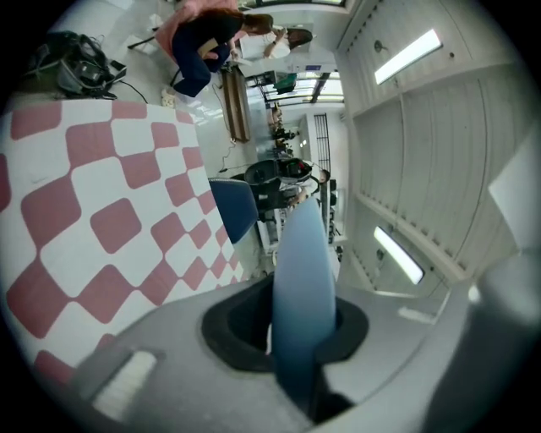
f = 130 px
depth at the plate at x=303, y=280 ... 0.08 meters
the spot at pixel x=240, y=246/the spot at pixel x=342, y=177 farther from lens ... The spot at pixel x=342, y=177
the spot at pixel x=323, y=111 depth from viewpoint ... 4.28 meters
